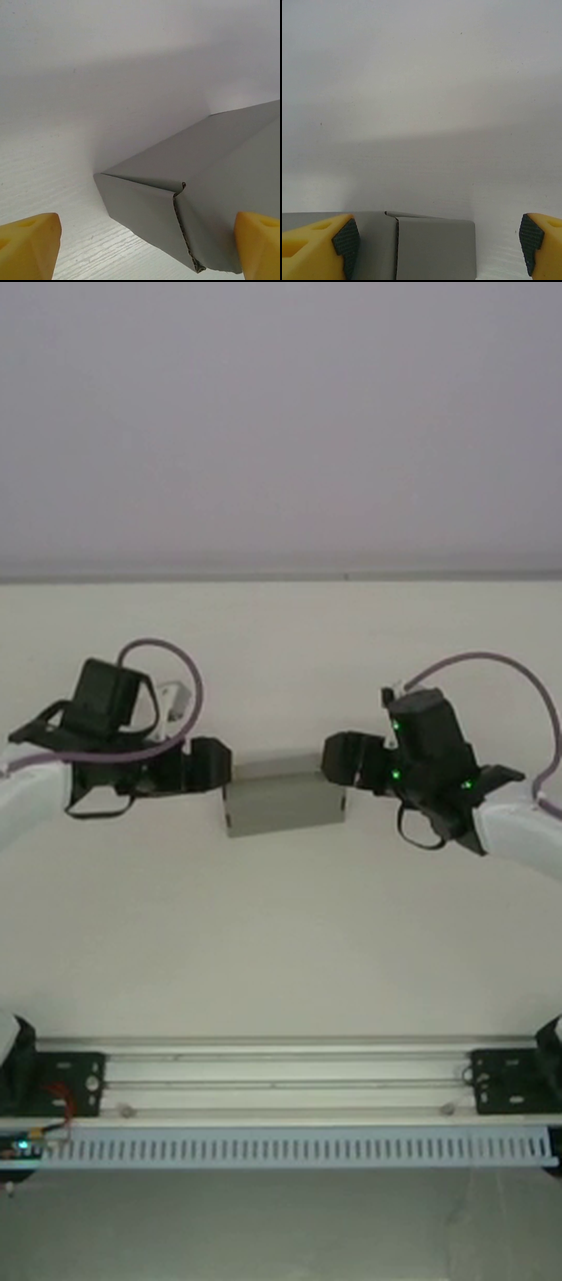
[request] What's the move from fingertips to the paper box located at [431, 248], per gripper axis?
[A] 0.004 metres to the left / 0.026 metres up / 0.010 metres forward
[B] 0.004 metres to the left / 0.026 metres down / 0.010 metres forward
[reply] B
